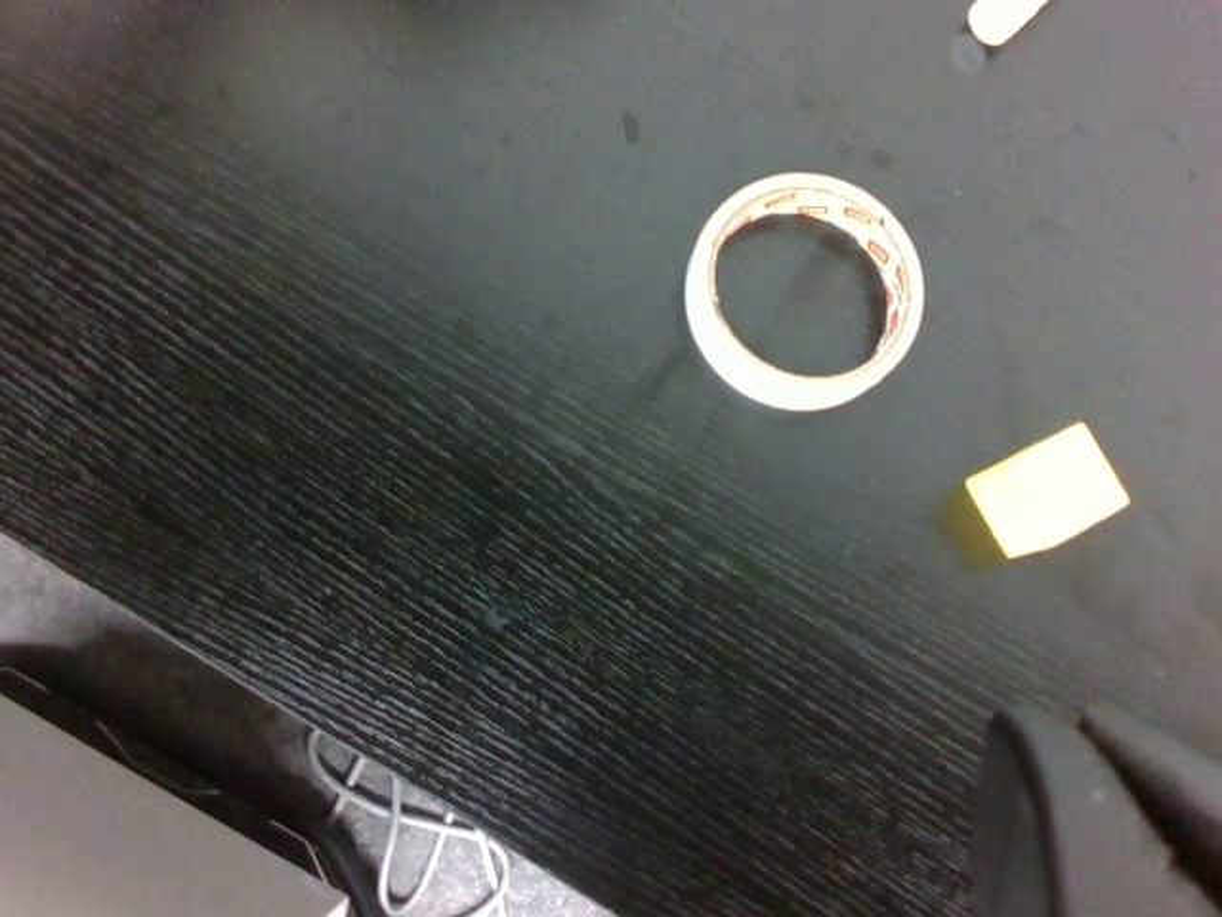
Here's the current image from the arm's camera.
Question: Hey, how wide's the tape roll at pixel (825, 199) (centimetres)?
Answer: 9.3 centimetres

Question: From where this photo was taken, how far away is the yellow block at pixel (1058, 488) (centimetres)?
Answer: 43.9 centimetres

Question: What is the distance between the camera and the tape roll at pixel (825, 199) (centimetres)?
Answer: 47.3 centimetres

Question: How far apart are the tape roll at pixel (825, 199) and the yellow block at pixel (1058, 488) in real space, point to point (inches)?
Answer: 5.8 inches

